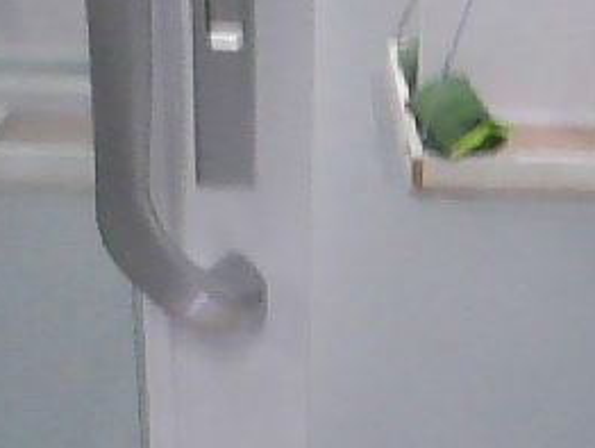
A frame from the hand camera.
Which has more distance from the camera: pixel (187, 349) or pixel (505, 428)?
A: pixel (187, 349)
B: pixel (505, 428)
B
Say whether pixel (305, 194) is located less than 120 cm from the camera that shot this.
A: Yes
B: No
A
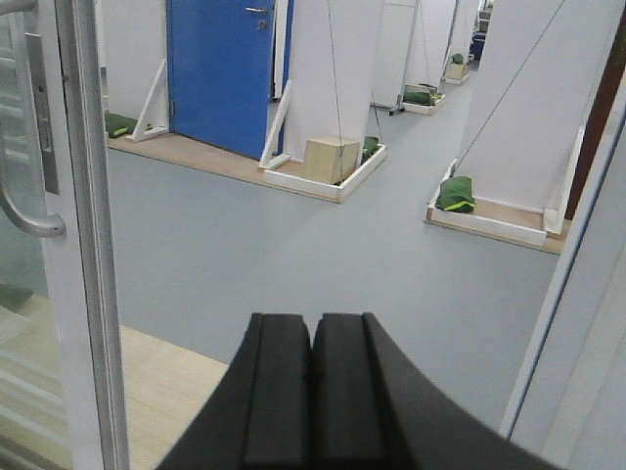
Which has more distance from the camera: the wide grey floor located at (294, 246) or pixel (565, 79)?
A: the wide grey floor located at (294, 246)
B: pixel (565, 79)
B
Say whether pixel (232, 282) is located less than 100 cm from the camera that shot this.
A: Yes
B: No
B
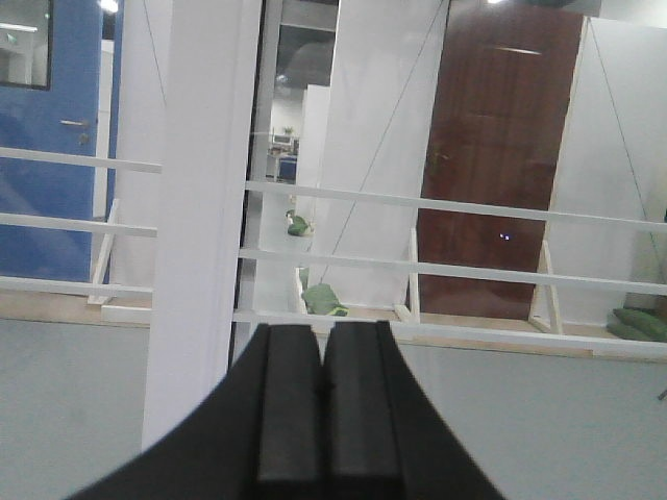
Say whether the glossy white post located at (202, 209) is located less than 20 cm from the camera that shot this.
A: No
B: Yes
A
